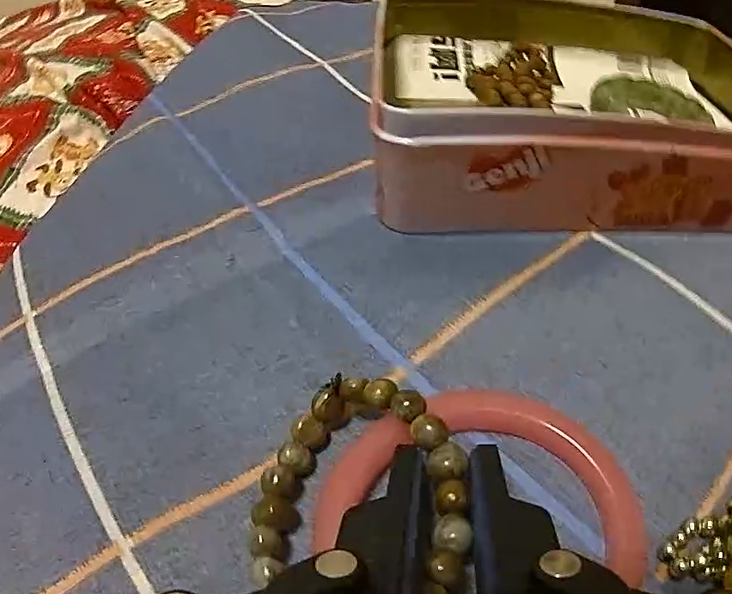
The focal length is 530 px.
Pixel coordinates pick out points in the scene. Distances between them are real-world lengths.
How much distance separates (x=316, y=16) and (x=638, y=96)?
0.713 feet

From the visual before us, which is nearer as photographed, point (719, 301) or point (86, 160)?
point (719, 301)

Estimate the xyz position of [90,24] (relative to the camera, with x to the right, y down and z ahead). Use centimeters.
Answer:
(-26.2, -25.0, 39.2)

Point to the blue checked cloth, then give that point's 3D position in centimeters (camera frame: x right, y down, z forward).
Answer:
[195, 334], at (-5.2, 1.1, 15.4)

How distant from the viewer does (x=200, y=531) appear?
0.368ft

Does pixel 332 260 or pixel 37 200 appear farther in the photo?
pixel 37 200

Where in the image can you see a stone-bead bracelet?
[297,480]

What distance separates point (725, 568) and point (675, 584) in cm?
1.4

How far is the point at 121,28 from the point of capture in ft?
1.17

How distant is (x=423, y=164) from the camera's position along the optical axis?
0.17 m

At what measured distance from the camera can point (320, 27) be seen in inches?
12.28

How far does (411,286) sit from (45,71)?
1.136ft

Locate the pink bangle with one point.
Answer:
(594, 463)

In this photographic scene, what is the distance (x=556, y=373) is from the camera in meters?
0.14

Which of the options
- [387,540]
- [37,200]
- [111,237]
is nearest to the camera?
[387,540]

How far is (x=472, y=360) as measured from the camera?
0.15m

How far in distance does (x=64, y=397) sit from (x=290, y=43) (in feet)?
0.80

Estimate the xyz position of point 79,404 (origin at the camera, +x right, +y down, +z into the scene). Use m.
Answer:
(-0.083, 0.029, 0.134)

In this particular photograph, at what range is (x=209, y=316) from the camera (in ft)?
0.52

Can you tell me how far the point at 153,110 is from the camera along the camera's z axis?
246mm
